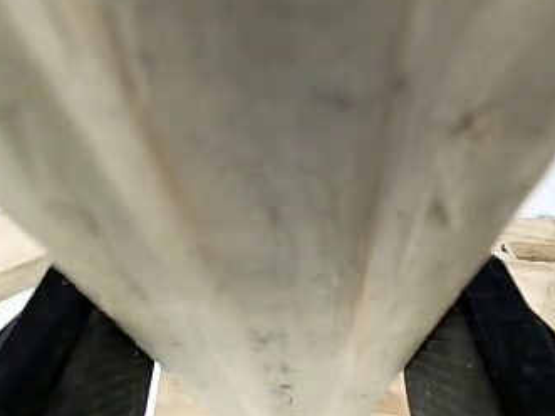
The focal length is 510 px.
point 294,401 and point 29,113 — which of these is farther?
point 294,401

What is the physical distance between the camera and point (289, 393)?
7.9 centimetres

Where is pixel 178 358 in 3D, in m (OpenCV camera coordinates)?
(-0.014, 0.022, 0.076)

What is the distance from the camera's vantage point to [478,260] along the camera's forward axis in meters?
0.060

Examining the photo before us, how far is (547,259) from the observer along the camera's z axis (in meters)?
0.257

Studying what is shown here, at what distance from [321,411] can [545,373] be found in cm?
4.1

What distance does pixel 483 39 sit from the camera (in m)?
0.036

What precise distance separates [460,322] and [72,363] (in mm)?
47

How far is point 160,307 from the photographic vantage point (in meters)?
0.064

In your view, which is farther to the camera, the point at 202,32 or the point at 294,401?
the point at 294,401

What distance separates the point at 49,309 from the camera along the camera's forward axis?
0.065 meters

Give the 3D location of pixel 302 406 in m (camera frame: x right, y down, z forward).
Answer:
(0.004, 0.033, 0.085)

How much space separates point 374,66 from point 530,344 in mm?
43

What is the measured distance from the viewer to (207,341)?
6.9 cm

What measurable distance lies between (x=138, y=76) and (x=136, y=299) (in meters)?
0.034

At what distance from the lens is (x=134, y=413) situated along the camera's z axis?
0.076 metres

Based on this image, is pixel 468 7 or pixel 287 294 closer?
pixel 468 7

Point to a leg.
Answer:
(257,86)
